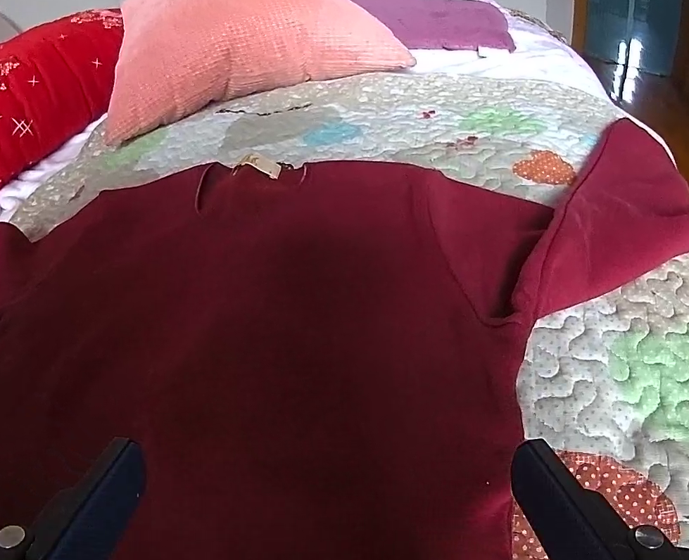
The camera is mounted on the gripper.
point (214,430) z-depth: 19.7 cm
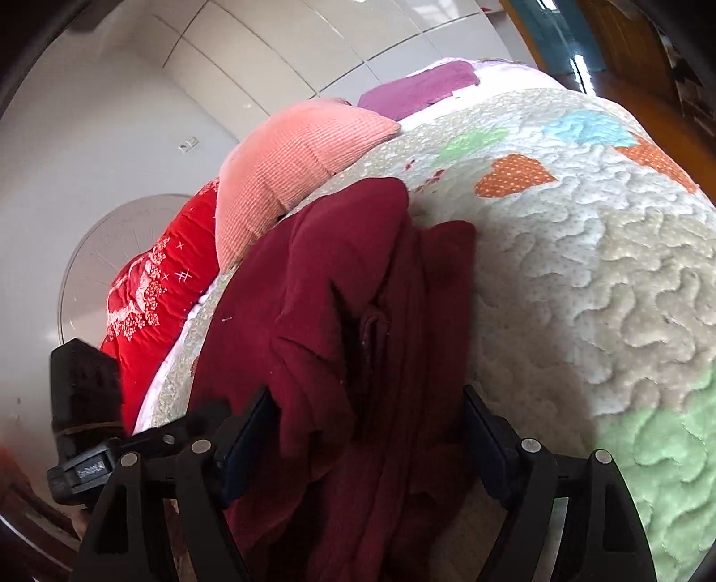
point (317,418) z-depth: 9.0 cm
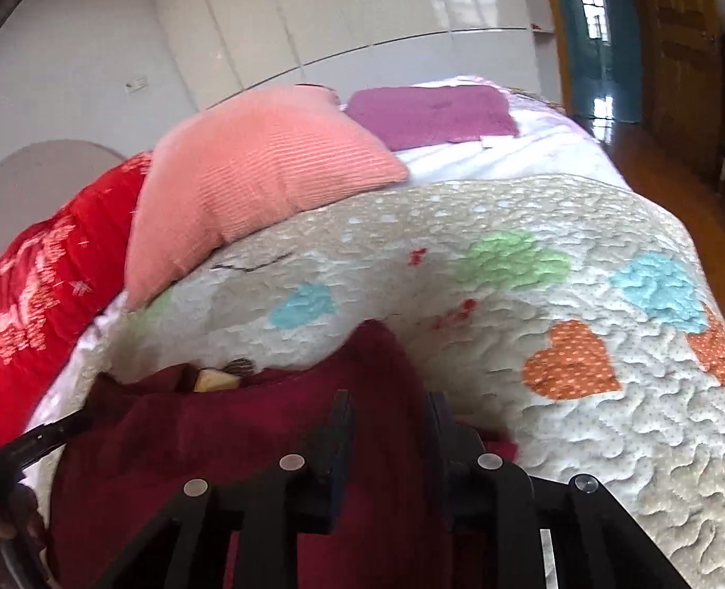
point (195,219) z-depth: 34.6 cm
